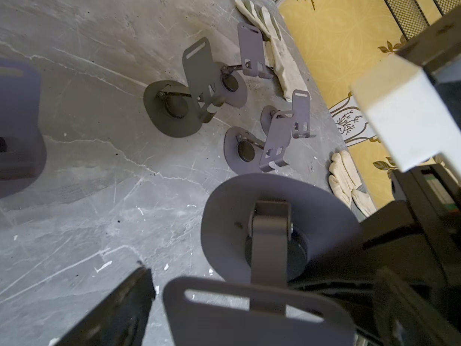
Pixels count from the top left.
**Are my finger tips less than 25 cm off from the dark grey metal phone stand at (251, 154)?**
no

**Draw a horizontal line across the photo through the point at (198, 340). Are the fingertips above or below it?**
above

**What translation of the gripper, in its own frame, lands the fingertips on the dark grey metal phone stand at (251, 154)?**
1.2 cm to the left, then 11.9 cm down, then 29.6 cm forward

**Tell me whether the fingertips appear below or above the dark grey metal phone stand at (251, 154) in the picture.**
below

